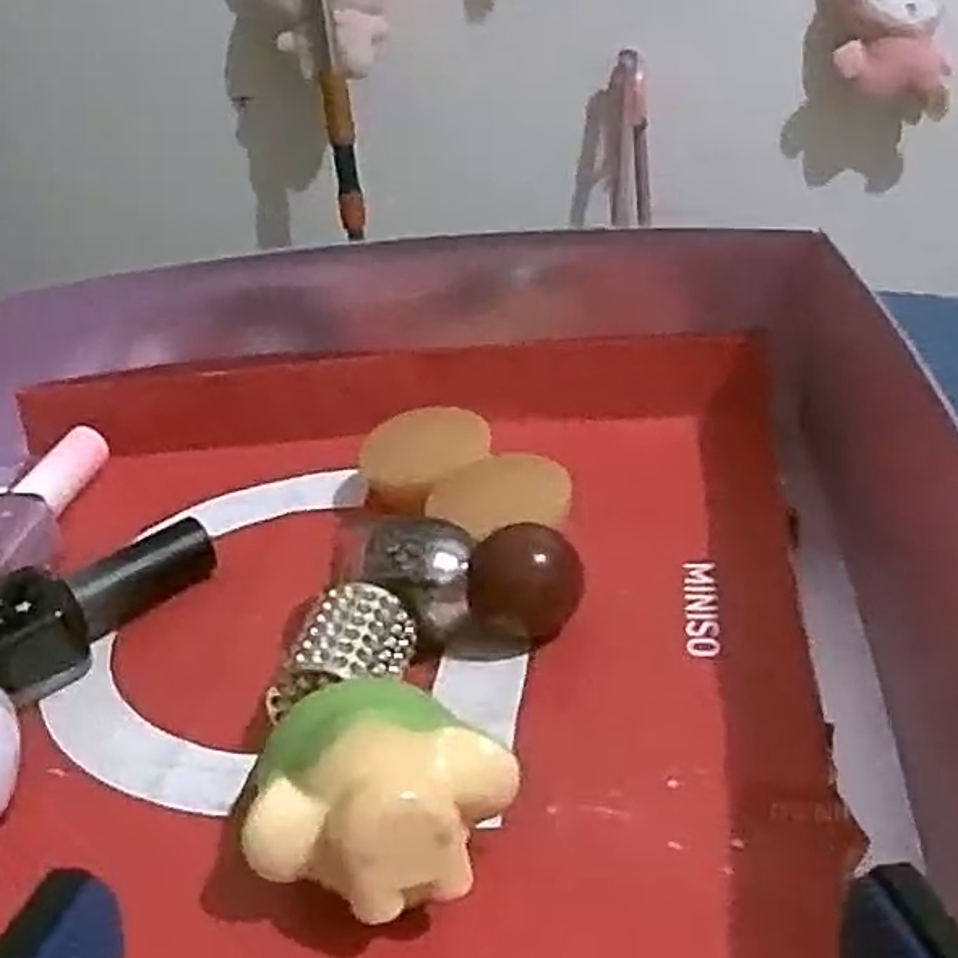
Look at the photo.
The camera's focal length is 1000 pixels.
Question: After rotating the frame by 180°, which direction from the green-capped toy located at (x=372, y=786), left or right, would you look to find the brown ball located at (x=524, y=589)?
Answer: left

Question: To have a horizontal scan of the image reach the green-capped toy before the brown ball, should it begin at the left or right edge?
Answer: left

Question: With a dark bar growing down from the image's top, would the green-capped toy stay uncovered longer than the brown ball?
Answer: yes

